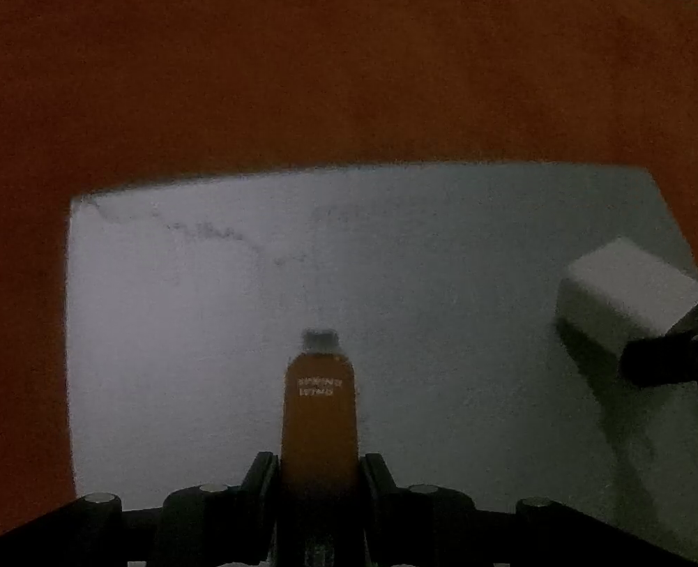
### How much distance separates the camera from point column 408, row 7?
37.3 cm

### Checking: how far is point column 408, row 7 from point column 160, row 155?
23.8 cm

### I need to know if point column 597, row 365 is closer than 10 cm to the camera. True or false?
false

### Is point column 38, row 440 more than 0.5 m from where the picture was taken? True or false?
false

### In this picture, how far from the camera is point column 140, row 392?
17.3 cm

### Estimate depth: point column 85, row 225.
20.1 cm

